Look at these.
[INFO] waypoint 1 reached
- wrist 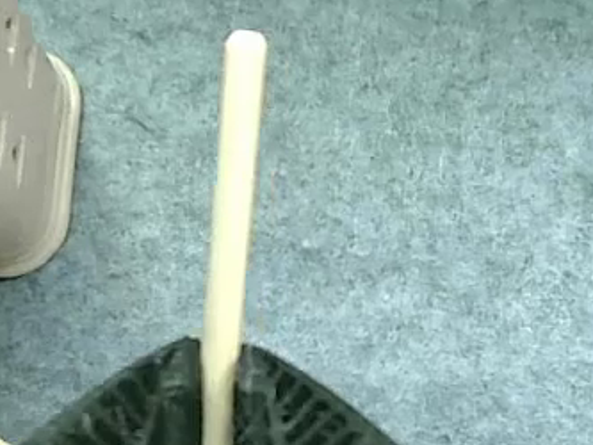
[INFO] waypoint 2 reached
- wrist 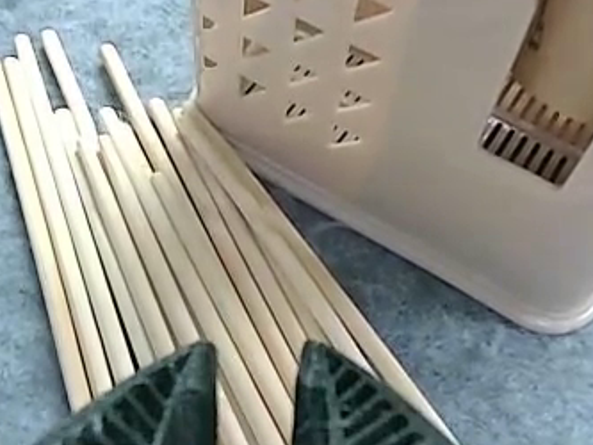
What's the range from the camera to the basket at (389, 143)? 0.216 meters
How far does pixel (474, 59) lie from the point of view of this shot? 0.179 meters
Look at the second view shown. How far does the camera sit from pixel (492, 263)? 0.228 meters
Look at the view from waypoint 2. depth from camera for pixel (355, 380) 0.119 meters
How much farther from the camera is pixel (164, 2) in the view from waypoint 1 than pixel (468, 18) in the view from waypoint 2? 0.088 meters
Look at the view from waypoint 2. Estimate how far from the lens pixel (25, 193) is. 0.240 meters
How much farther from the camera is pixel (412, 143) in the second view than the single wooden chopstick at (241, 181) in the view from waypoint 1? 0.082 meters
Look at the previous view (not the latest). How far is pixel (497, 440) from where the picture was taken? 0.235 meters
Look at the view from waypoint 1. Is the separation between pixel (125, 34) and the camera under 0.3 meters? Yes
